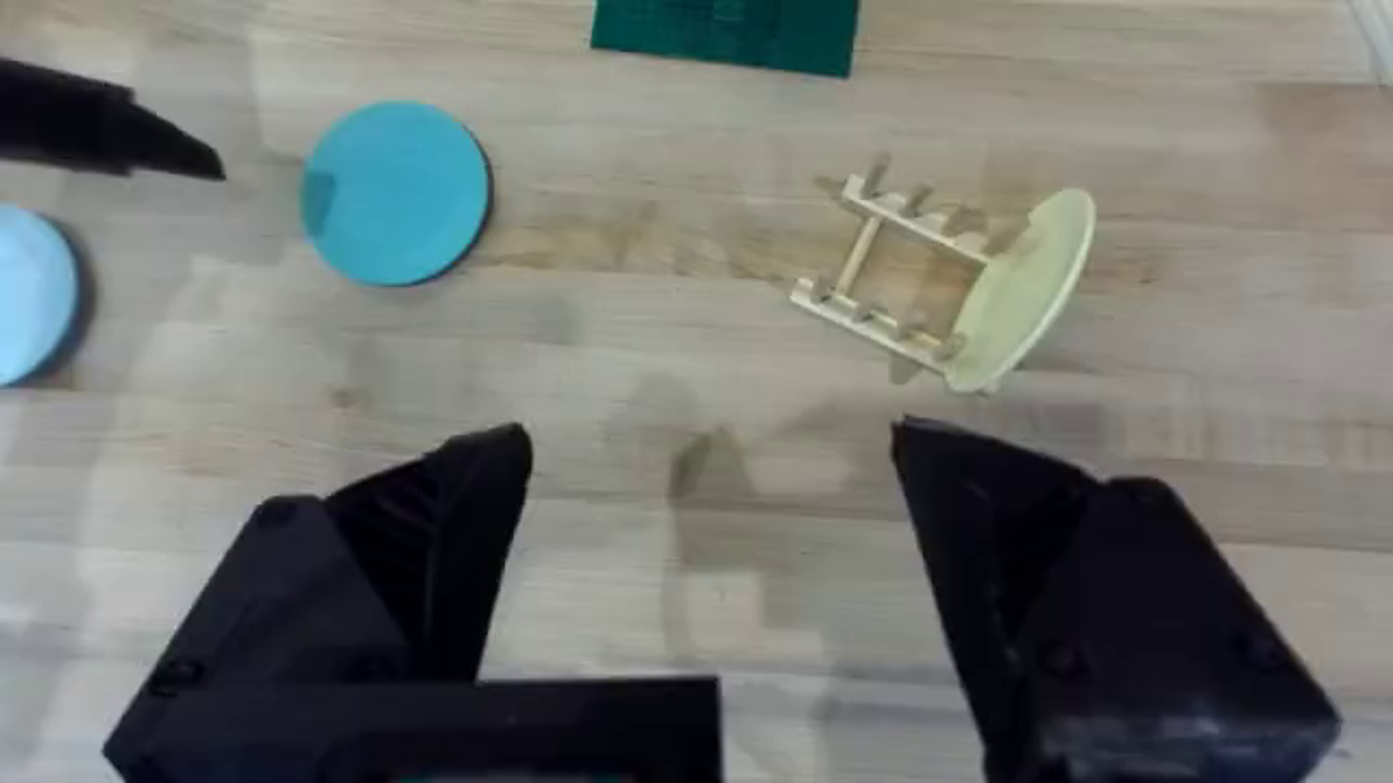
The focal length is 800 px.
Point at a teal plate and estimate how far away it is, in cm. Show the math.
Pixel: (395, 188)
Endpoints: (301, 193), (490, 193)
Size in the image = 490 - 301 = 189 px
Physical size ≈ 11.7 cm
Distance = focal length * physical size / size in the image = 800 * 11.7 / 189 = 49.5 cm
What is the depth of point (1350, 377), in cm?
45.2
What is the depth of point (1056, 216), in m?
0.391
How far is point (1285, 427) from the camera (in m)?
0.450
